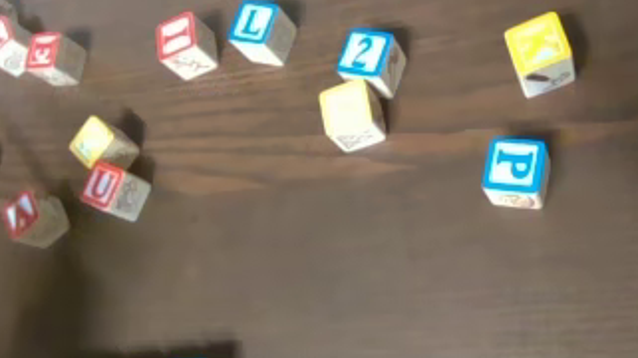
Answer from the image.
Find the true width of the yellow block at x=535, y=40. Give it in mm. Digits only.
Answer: 29
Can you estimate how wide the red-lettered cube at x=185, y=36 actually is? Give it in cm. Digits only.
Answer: 4.2
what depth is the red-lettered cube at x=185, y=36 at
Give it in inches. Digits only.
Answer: 17.5
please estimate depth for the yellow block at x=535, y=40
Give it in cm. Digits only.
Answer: 35.3
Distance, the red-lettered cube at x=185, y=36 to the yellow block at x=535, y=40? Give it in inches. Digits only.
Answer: 9.4
